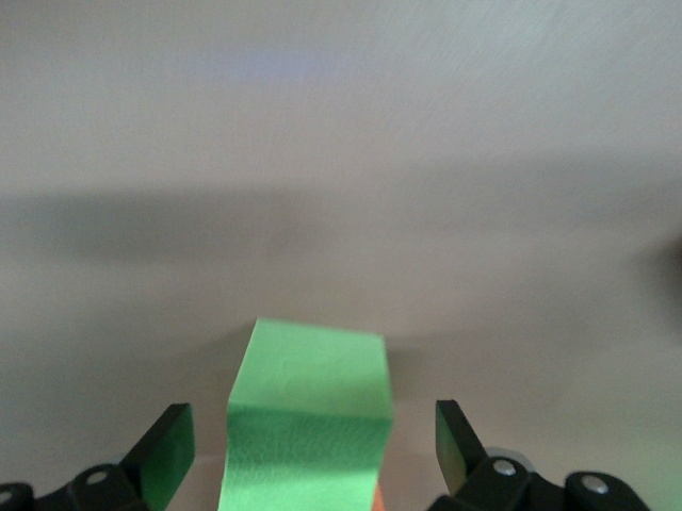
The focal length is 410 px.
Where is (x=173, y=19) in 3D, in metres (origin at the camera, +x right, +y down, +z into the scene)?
(-0.062, -0.087, 0.149)

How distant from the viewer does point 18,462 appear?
212mm

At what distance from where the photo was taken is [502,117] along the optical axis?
16.6 cm

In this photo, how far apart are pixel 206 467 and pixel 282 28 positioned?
0.702 feet

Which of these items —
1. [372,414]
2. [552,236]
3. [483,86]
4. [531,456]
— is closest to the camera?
[372,414]

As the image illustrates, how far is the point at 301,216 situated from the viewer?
0.570 feet

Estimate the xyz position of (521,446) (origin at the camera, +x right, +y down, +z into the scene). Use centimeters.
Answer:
(9.7, 10.3, 22.2)

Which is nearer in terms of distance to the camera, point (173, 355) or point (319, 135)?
point (319, 135)

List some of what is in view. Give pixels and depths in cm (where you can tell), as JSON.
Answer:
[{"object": "green block", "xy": [309, 411], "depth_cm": 13.7}, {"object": "orange block", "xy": [377, 501]}]

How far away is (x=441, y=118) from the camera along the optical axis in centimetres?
16.5

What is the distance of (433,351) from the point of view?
20.0 cm

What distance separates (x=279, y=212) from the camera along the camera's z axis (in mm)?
173

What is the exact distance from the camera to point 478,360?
0.664 feet

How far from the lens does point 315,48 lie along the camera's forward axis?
0.154 meters

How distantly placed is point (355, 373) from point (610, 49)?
16.2cm

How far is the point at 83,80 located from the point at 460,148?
5.87 inches

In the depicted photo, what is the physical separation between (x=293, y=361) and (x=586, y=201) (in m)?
0.143

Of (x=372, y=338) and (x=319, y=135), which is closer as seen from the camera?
(x=319, y=135)
